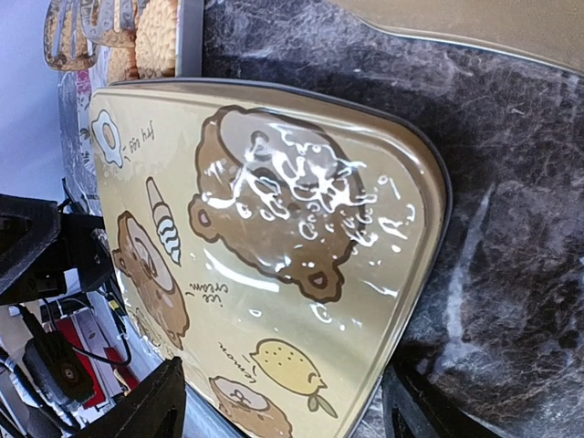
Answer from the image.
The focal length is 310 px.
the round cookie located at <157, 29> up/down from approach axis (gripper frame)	up by 12 centimeters
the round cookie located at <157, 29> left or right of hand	left
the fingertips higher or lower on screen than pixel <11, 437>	higher
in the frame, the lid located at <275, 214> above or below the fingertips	above
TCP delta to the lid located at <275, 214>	left by 0 centimeters, up by 5 centimeters and forward by 2 centimeters
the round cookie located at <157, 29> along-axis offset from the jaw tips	8 centimeters
